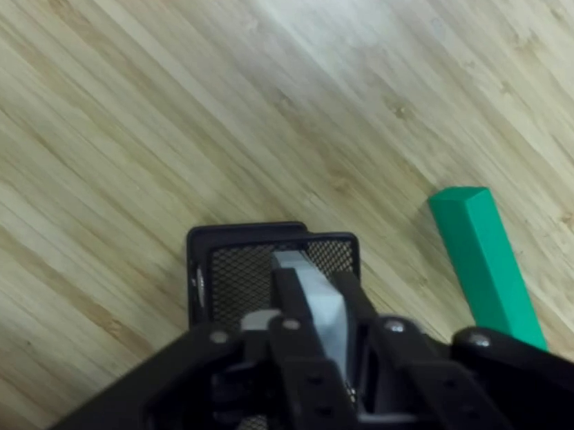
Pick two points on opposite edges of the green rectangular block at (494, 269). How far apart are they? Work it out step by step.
Real size ≈ 3.0 cm
Edges: (460, 282), (516, 261)
Size in the image = √((516 − 460)² + (282 − 261)²) = 60 px
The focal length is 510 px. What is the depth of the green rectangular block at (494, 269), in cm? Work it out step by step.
Depth = focal length × real size / size in the image = 510 × 3.0 / 60 = 25.5 cm
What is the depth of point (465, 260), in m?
0.25
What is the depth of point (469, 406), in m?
0.09
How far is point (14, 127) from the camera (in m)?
0.21
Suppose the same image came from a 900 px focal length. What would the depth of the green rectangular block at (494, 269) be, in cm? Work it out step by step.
Depth = focal length × real size / size in the image = 900 × 3.0 / 60 = 45.0 cm
